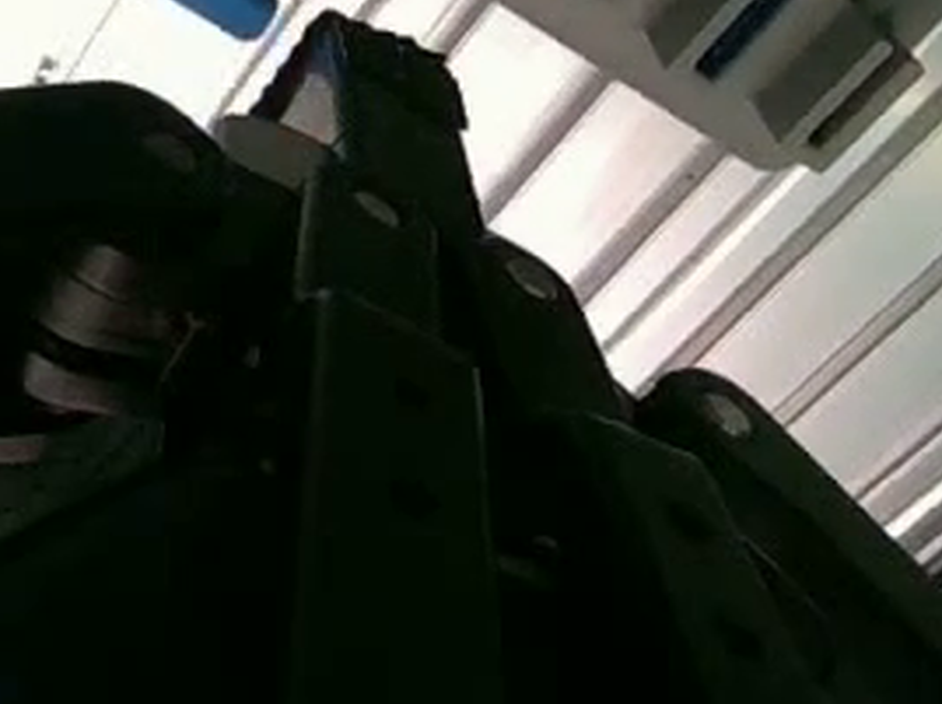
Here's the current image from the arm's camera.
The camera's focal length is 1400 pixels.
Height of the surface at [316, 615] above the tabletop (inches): 11.0
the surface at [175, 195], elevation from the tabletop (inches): 9.4
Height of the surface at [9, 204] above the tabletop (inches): 9.7
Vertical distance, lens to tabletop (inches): 13.0
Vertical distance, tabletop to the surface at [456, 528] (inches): 10.6
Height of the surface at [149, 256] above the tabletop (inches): 9.5
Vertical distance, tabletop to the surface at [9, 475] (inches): 10.1
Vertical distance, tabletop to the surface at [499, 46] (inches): 0.0
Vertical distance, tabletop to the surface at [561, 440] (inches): 9.9
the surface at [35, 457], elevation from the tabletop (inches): 9.9
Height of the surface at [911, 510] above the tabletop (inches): 0.0
